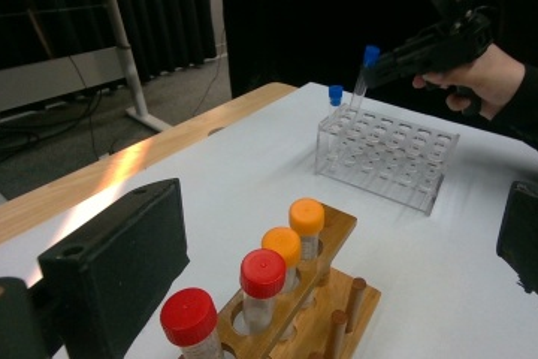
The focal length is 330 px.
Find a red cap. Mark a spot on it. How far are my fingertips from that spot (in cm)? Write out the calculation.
Where the fingertips would meet: pixel (338, 201), depth ~ 11.4 cm
Red cap: pixel (189, 310), depth ~ 12.9 cm
Forward = object depth - fingertip depth = 12.9 - 11.4 = 1.5 cm
Right of the fingertips ~ -5.8 cm
Down from the fingertips ~ 4.5 cm
Distance = sqrt(forward**2 + right**2 + down**2) = sqrt(1.5**2 + (-5.8)**2 + 4.5**2) = 7.5 cm
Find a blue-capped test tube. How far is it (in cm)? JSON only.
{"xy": [371, 54], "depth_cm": 37.2}
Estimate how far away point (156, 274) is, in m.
0.077
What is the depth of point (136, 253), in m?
0.069
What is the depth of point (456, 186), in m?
0.427
